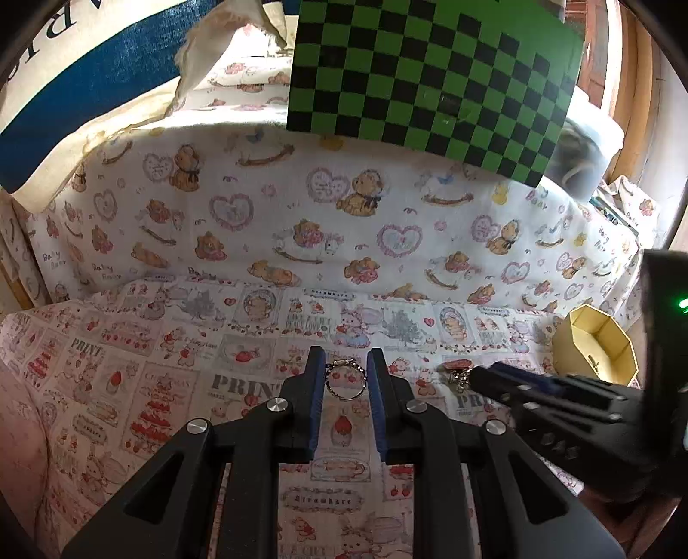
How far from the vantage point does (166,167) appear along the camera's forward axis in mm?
149

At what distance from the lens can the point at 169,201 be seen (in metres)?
0.169

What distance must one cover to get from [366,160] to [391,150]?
1.8 cm

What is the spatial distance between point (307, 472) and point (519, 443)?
0.117 m

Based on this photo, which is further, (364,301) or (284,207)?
(364,301)

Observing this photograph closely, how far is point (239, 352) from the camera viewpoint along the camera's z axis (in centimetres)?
17.6

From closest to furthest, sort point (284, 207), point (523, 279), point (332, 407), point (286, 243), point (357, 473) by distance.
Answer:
1. point (357, 473)
2. point (332, 407)
3. point (284, 207)
4. point (286, 243)
5. point (523, 279)

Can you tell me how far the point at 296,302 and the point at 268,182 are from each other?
0.101 metres

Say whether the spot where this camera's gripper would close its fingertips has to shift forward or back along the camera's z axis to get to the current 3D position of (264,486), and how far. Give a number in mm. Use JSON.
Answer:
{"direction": "back", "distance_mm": 83}

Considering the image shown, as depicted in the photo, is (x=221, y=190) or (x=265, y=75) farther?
(x=265, y=75)

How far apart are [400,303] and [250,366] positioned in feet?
0.459

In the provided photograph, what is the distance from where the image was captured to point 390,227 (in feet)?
0.640

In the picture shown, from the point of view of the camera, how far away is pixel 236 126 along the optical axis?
0.455 ft

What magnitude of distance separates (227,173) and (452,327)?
8.87 inches

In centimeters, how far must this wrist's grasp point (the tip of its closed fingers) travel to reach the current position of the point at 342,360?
5.7

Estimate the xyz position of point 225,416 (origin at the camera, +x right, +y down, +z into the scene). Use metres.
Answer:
(-0.072, 0.080, 0.138)

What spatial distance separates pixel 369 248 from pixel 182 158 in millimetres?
161

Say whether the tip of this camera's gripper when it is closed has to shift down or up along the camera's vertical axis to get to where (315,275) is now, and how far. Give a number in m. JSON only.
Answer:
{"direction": "up", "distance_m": 0.045}

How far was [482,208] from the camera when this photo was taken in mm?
179

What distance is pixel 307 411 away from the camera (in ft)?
0.257

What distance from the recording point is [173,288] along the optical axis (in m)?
0.210

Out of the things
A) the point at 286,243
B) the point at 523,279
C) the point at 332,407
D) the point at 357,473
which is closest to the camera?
the point at 357,473

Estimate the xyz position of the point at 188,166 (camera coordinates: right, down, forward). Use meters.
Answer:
(-0.110, -0.087, 0.152)

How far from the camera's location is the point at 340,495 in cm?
11.7

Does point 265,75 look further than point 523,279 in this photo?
No

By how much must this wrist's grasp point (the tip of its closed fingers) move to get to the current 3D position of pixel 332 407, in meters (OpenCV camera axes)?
(-0.006, 0.042, 0.027)

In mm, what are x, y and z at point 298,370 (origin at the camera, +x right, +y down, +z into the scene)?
(-30, 57, 172)
